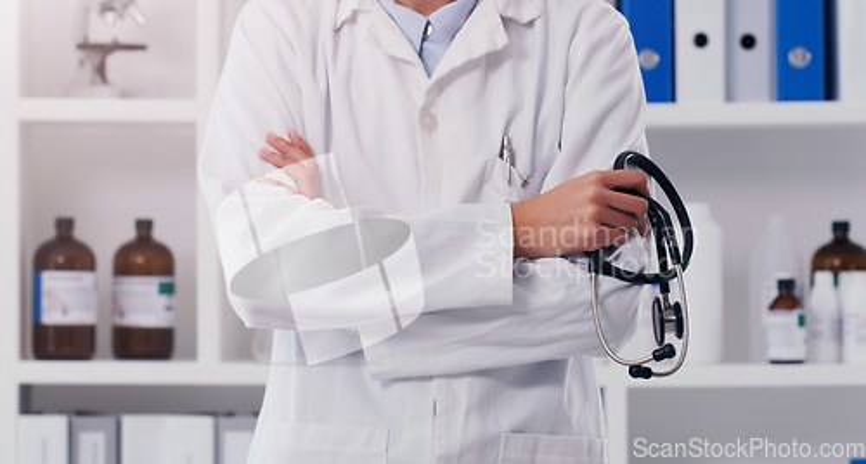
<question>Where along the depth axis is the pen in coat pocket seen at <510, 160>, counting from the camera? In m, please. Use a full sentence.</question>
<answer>From the lens, the pen in coat pocket seen at <510, 160> is about 1.83 m away.</answer>
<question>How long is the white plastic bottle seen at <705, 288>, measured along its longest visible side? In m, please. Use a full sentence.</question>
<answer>Along its longest axis, the white plastic bottle seen at <705, 288> measures 0.24 m.</answer>
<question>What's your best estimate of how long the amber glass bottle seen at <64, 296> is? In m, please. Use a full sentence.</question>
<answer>From one end to the other, the amber glass bottle seen at <64, 296> is roughly 0.21 m.</answer>
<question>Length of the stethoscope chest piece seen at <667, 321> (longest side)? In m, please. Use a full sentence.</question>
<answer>A ruler laid along the stethoscope chest piece seen at <667, 321> would read about 0.04 m.</answer>
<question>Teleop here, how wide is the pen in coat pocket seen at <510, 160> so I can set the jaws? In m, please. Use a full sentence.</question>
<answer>To grasp the pen in coat pocket seen at <510, 160>, the gripper must open about 0.01 m.</answer>
